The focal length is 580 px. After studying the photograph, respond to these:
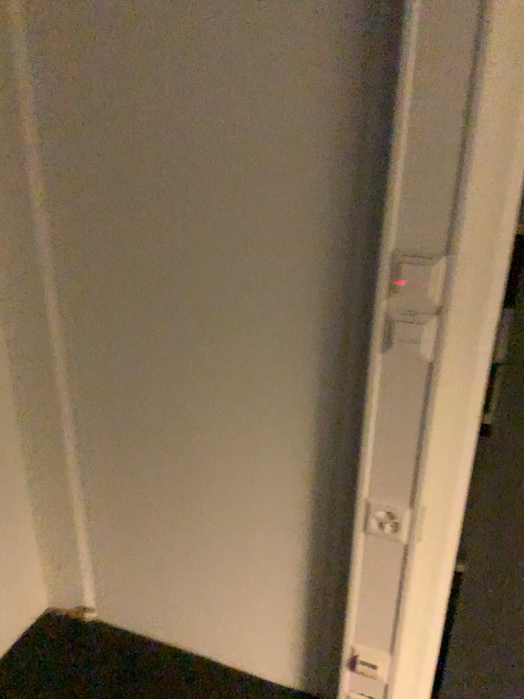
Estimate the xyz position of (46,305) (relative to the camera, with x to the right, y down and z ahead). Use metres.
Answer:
(-0.51, -0.09, 1.39)

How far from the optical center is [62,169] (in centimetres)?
125

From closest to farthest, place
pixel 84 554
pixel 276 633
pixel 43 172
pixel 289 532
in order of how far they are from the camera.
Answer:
pixel 43 172 < pixel 289 532 < pixel 276 633 < pixel 84 554

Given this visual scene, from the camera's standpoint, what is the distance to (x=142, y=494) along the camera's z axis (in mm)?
1505

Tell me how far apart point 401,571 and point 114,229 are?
943 millimetres

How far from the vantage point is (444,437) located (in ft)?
3.74

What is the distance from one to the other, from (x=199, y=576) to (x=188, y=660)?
301mm

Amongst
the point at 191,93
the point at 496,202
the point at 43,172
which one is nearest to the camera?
the point at 496,202

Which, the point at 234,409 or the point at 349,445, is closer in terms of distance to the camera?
the point at 349,445

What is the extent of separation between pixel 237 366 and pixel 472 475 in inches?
22.0

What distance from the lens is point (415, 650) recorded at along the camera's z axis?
4.45ft

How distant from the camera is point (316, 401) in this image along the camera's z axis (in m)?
1.23

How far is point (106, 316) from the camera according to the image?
52.9 inches

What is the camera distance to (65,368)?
1.44m

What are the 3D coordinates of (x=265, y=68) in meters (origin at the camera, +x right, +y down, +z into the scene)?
(0.01, -0.49, 1.04)

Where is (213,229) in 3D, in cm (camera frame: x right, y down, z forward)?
(-10, -23, 118)

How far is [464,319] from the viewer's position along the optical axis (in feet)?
3.39

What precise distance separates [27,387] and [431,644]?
3.84 ft

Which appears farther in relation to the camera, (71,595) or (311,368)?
(71,595)

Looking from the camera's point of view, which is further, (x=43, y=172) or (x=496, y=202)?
(x=43, y=172)

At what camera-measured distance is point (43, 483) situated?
5.23ft

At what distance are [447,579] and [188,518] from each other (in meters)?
0.63

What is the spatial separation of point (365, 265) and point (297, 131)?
0.27m
